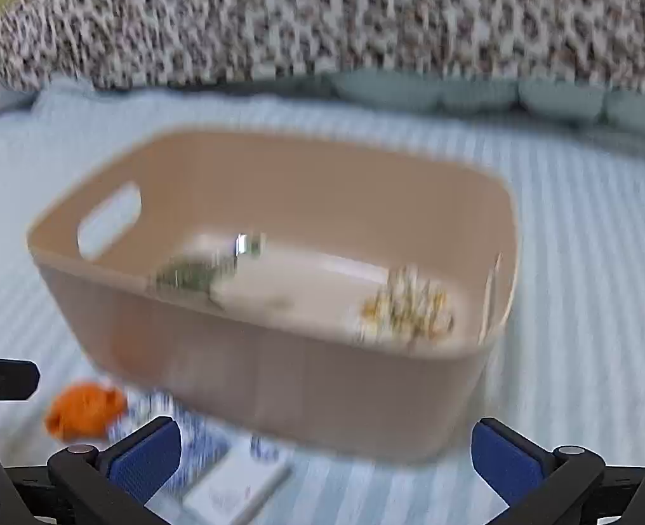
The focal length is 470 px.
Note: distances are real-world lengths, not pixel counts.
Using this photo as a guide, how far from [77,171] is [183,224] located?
252 mm

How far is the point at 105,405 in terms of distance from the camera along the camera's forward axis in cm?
26.6

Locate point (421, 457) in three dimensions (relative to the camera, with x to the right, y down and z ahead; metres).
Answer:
(0.057, 0.111, 0.250)

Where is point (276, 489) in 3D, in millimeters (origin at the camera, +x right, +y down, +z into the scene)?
(-27, 129, 249)

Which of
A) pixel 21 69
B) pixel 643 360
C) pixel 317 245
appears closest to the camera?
pixel 643 360

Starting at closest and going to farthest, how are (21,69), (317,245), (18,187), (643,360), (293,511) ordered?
(293,511)
(643,360)
(317,245)
(18,187)
(21,69)

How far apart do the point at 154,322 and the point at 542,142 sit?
0.599m

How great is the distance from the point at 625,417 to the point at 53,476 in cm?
33.9

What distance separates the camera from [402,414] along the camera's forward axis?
22.0cm

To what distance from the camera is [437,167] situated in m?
0.341

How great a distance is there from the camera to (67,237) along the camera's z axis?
1.002 ft

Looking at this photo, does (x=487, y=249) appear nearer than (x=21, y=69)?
Yes

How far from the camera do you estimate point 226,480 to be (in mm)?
239

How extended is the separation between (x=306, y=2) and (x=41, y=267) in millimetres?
549

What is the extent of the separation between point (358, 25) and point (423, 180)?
0.386m

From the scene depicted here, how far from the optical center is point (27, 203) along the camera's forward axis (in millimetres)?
507

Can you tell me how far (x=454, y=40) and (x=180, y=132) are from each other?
1.345ft

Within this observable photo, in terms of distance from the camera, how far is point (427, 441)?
23.8 cm

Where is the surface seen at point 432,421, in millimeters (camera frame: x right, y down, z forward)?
(55, 78, 223)

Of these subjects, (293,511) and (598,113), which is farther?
(598,113)

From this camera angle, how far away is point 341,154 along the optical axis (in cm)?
36.4

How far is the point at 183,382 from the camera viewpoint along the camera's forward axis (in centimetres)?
26.3
